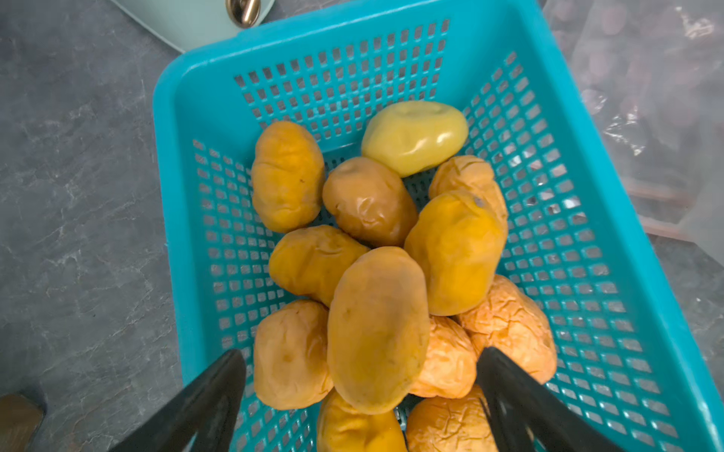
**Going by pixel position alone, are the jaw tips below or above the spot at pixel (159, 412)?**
above

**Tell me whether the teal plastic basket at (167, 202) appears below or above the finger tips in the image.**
above

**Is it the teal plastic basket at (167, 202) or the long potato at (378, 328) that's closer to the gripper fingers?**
long potato

